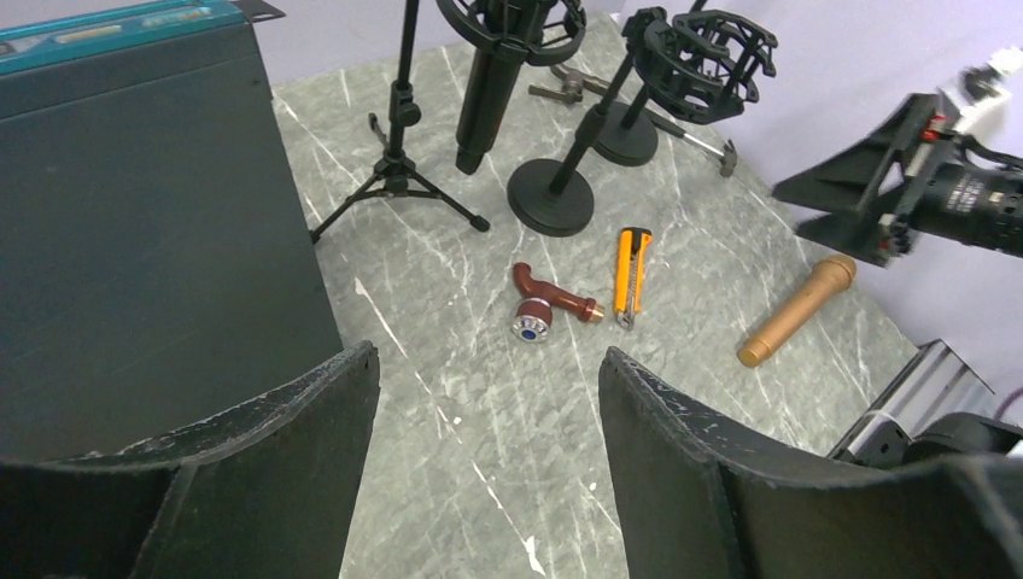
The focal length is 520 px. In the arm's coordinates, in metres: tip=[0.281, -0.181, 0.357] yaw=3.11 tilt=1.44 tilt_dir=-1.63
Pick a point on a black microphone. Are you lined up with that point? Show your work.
Black microphone: pixel (502, 24)
Where the gripper would land if it went straight down: (391, 520)
Offset right in the image ≈ 0.010 m
Offset up in the image ≈ 0.234 m
Image right, in the arm's axes = (cos(yaw), sin(yaw)) = (cos(3.11), sin(3.11)) = (-1.000, 0.032)
Image up, in the arm's axes = (-sin(yaw), cos(yaw)) = (-0.032, -1.000)
Move = offset right × image right + offset up × image up = 0.010 × (-1.000, 0.032) + 0.234 × (-0.032, -1.000) = (-0.017, -0.234) m
New position = tip + move = (0.281, -0.181) + (-0.017, -0.234) = (0.264, -0.415) m
Length of the move = √((-0.017)² + (-0.234)²) = 0.235 m
Lined up (within 0.02 m)? 0.235 ≥ 0.02, so no
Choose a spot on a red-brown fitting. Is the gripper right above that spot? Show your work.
Red-brown fitting: pixel (544, 296)
Where the gripper would land if it went straight down: (391, 520)
Offset right in the image ≈ 0.128 m
Offset up in the image ≈ 0.223 m
Image right, in the arm's axes = (cos(yaw), sin(yaw)) = (cos(3.11), sin(3.11)) = (-1.000, 0.032)
Image up, in the arm's axes = (-sin(yaw), cos(yaw)) = (-0.032, -1.000)
Move = offset right × image right + offset up × image up = 0.128 × (-1.000, 0.032) + 0.223 × (-0.032, -1.000) = (-0.135, -0.219) m
New position = tip + move = (0.281, -0.181) + (-0.135, -0.219) = (0.146, -0.400) m
Length of the move = √((-0.135)² + (-0.219)²) = 0.257 m
Lined up (within 0.02 m)? 0.257 ≥ 0.02, so no
